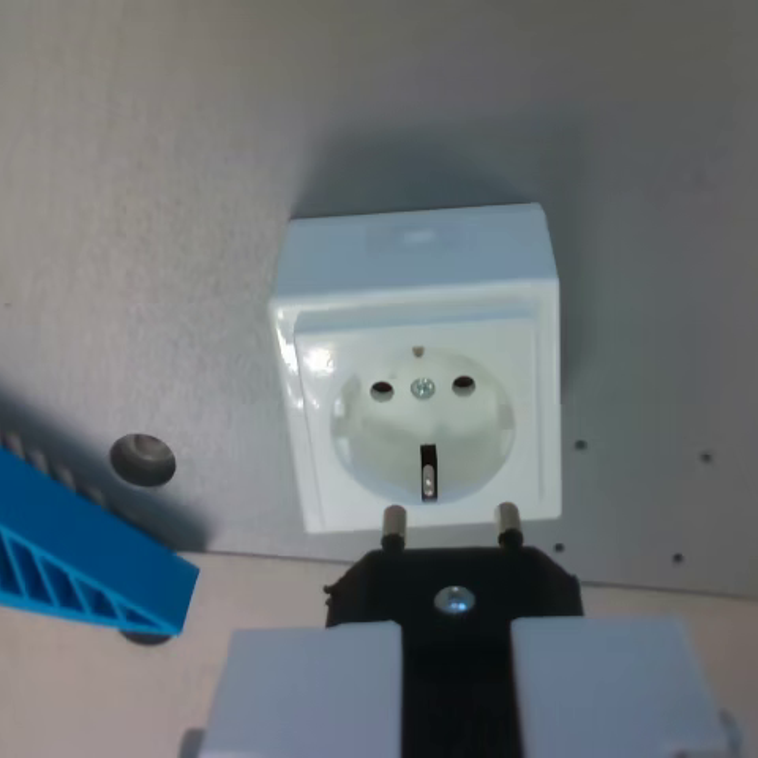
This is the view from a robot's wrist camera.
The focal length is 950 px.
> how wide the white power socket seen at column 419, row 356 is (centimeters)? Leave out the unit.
5.9
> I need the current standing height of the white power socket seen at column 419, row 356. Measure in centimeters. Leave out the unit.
5.1
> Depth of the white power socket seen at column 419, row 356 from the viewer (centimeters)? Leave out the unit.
20.2
